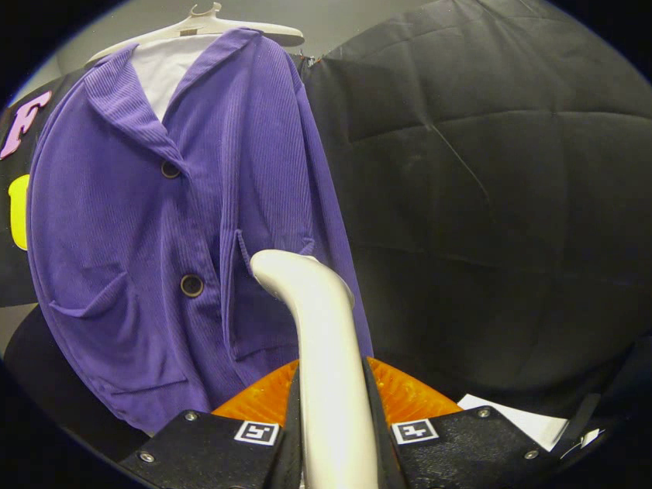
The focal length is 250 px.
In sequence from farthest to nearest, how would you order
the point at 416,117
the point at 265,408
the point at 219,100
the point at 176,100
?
the point at 416,117
the point at 219,100
the point at 176,100
the point at 265,408

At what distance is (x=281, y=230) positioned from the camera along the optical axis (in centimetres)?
23.1

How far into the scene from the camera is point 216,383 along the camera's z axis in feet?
0.653

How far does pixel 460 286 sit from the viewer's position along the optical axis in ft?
1.664

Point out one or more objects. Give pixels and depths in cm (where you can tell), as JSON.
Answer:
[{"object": "white sheet", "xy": [529, 424]}, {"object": "steamer", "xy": [328, 381], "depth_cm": 9.8}, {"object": "jacket", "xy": [173, 234], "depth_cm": 18.4}, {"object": "pale hanger", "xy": [204, 29]}]

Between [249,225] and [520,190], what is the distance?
1.544ft

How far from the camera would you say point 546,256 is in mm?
341

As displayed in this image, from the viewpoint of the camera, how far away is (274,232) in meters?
0.229

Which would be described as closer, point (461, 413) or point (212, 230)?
point (461, 413)

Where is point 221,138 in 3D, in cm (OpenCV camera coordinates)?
(-9.8, -11.4, 20.4)

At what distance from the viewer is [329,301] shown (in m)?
0.143

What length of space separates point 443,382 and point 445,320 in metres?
0.228

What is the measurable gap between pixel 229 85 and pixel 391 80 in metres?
0.589

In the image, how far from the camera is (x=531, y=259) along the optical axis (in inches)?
14.48

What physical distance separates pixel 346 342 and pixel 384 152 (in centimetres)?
64.4

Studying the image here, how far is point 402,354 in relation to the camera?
2.190ft

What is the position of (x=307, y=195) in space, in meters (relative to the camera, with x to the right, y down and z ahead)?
(-0.019, -0.055, 0.246)

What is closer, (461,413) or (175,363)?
(461,413)
